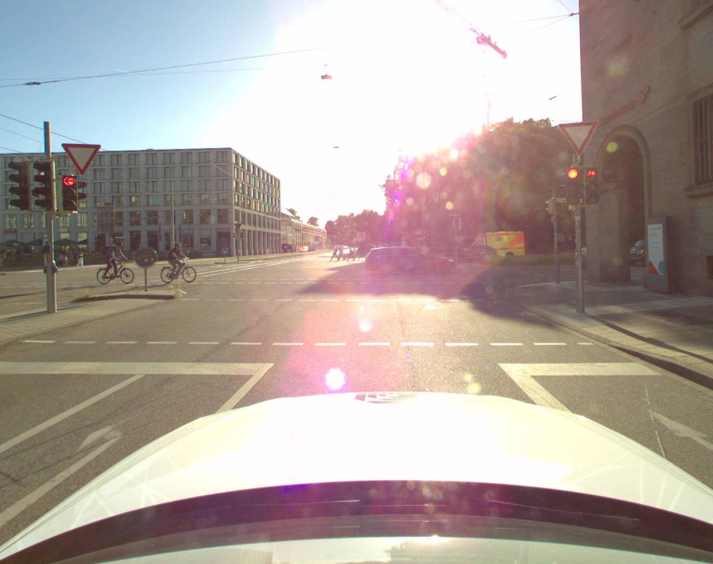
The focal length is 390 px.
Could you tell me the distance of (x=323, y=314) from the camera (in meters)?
9.24

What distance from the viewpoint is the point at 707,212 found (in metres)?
8.36

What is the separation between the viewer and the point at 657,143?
384 inches

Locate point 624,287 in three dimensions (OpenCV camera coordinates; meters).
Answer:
(7.85, 0.17, 10.96)

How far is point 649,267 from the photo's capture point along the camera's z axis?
10.0 m

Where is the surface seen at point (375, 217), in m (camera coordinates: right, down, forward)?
(3.92, -12.84, 77.29)

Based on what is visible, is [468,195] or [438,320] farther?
[468,195]

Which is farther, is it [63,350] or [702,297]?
[702,297]

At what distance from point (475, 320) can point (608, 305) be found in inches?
135

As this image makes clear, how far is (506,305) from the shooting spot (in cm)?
1013

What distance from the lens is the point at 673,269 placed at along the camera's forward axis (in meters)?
9.52

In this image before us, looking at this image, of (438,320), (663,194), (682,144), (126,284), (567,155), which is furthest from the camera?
(567,155)

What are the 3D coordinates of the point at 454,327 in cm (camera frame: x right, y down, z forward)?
(189, 85, 742)

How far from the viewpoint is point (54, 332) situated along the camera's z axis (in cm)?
765

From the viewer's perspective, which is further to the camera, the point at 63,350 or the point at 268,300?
the point at 268,300

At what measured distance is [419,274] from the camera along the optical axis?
2012cm

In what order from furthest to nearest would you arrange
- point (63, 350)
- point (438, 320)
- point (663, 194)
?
point (663, 194) → point (438, 320) → point (63, 350)

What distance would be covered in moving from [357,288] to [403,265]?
20.3 ft

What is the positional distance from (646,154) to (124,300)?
601 inches

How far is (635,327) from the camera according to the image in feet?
21.7

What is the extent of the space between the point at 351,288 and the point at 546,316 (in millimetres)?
7719

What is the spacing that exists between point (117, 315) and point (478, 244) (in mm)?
27605

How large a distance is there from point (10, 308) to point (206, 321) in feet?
23.2
